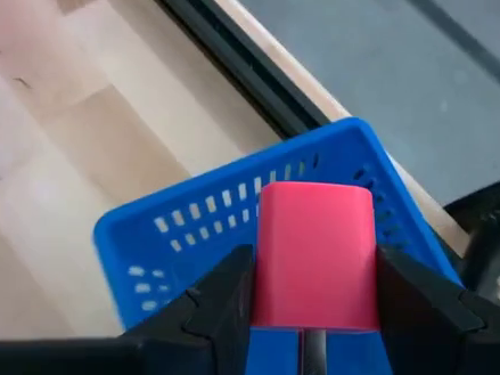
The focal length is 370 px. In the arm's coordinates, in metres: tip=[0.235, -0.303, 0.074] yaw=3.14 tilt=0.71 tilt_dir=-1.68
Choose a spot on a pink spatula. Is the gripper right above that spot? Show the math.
Pink spatula: at (313, 254)
Spot straight below the gripper: (320, 267)
Error right in the image ≈ -0.005 m
Error up in the image ≈ 0.001 m
Image right, in the arm's axes = (cos(yaw), sin(yaw)) = (cos(3.14), sin(3.14)) = (-1.000, 0.002)
Image up, in the arm's axes = (-sin(yaw), cos(yaw)) = (-0.002, -1.000)
Move = error right × image right + error up × image up = -0.005 × (-1.000, 0.002) + 0.001 × (-0.002, -1.000) = (0.005, -0.001) m
Target = tip + move = (0.235, -0.303) + (0.005, -0.001) = (0.240, -0.304) m
Distance to move = √(0.005² + (-0.001)²) = 0.005 m
Lined up (within 0.02 m)? 0.005 < 0.02, so yes
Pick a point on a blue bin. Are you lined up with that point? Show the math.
Blue bin: at (206, 226)
Spot straight below the gripper: (320, 267)
Error right in the image ≈ -0.040 m
Error up in the image ≈ 0.026 m
Image right, in the arm's axes = (cos(yaw), sin(yaw)) = (cos(3.14), sin(3.14)) = (-1.000, 0.002)
Image up, in the arm's axes = (-sin(yaw), cos(yaw)) = (-0.002, -1.000)
Move = error right × image right + error up × image up = -0.040 × (-1.000, 0.002) + 0.026 × (-0.002, -1.000) = (0.040, -0.026) m
Target = tip + move = (0.235, -0.303) + (0.040, -0.026) = (0.275, -0.329) m
Distance to move = √(0.040² + (-0.026)²) = 0.048 m
Lined up (within 0.02 m)? 0.048 ≥ 0.02, so no
